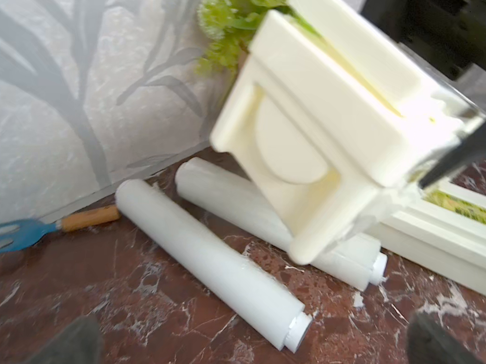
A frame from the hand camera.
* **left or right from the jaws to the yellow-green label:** Right.
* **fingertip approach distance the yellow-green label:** 10.9 in.
